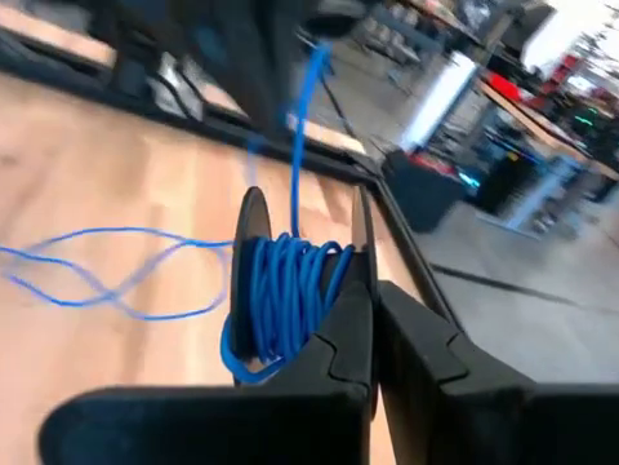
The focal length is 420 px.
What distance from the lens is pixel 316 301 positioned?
0.119m

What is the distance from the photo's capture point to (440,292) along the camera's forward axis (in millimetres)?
492

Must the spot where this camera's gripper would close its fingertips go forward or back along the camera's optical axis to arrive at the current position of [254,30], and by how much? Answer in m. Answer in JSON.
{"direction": "forward", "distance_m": 0.094}

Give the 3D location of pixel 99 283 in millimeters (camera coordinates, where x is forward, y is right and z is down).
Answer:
(319, -157, 38)

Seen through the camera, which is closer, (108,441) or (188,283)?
(108,441)

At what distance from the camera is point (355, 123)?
336.4 centimetres

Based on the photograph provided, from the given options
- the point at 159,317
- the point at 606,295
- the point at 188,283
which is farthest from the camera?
the point at 606,295

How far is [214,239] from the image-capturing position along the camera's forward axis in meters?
0.413

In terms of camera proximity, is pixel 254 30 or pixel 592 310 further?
pixel 592 310

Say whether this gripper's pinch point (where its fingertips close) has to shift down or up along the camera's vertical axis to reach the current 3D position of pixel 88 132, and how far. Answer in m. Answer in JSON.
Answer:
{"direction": "up", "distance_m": 0.124}

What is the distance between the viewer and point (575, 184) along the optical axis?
9.968 feet

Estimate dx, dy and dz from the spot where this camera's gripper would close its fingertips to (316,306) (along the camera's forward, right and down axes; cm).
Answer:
(1.0, -1.3, 0.4)

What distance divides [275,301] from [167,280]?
253 millimetres

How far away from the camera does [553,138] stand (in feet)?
8.704

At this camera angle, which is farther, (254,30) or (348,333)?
(254,30)

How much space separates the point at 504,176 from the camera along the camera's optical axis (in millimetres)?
3007

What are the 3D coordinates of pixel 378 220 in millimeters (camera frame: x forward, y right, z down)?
(592, 99, -18)

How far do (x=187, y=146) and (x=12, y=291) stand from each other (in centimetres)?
27.7

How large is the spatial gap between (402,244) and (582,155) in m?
2.803

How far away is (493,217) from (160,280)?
10.560 ft

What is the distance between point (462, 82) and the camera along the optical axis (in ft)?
7.186

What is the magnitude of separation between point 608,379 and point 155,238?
2550mm

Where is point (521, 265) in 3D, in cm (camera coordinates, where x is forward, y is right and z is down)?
(271.9, 142.5, 21.9)

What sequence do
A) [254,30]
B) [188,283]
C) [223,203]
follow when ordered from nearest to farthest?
[254,30] < [188,283] < [223,203]

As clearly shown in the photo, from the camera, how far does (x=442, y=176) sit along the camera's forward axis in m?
2.203

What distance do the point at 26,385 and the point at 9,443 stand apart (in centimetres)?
3.3

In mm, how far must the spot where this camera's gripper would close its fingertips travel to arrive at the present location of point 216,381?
226
